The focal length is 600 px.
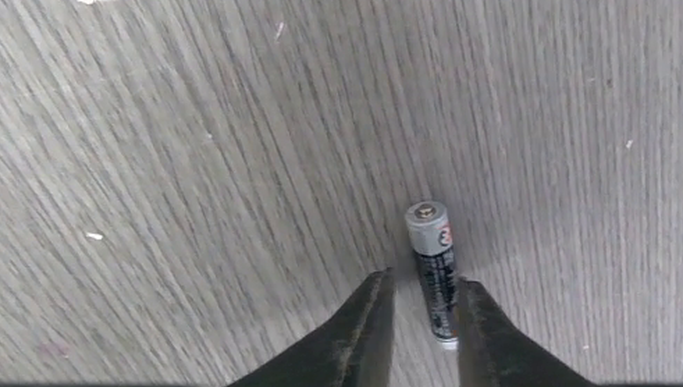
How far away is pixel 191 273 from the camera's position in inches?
5.72

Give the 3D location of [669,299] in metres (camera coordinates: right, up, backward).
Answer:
(0.104, -0.034, -0.176)

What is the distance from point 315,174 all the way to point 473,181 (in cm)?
3.8

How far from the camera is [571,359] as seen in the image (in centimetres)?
18.1

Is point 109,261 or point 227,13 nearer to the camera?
point 227,13

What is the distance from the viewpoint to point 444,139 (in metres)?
0.138

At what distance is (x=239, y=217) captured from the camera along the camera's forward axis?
0.140 m

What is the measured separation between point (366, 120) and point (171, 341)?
0.073 meters

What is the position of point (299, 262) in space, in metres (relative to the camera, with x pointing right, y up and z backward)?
(-0.010, -0.017, -0.148)

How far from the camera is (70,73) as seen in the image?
0.121 meters

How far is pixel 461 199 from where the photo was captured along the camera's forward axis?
0.147m

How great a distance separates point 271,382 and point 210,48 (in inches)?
2.68

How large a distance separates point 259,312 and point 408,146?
0.056 meters

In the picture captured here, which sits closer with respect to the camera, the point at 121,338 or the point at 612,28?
the point at 612,28

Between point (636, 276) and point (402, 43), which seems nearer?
point (402, 43)

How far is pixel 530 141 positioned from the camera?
0.141 m

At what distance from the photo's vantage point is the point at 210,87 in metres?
0.126

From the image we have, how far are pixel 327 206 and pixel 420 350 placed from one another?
55 mm

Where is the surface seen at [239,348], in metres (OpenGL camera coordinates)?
(-0.025, -0.040, -0.158)

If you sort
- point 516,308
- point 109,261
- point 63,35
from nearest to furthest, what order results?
1. point 63,35
2. point 109,261
3. point 516,308

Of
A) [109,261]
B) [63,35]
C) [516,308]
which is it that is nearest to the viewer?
[63,35]

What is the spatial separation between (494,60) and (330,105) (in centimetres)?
3.7

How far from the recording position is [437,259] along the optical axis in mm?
149
